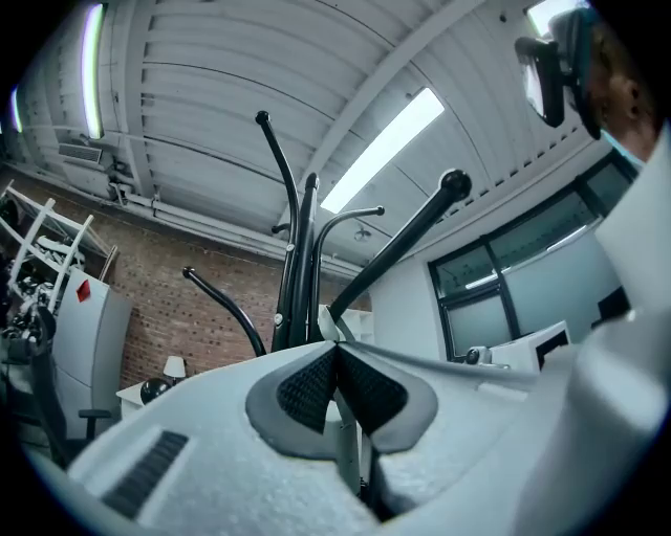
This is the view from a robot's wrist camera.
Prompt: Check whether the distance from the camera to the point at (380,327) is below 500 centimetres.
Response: Yes.

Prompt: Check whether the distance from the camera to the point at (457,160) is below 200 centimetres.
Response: Yes.

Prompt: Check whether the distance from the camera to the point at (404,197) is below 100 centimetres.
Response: No.

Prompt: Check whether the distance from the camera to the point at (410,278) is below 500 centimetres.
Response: Yes.

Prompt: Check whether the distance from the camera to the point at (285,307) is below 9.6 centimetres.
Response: No.

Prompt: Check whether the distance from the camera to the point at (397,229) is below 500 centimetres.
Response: Yes.

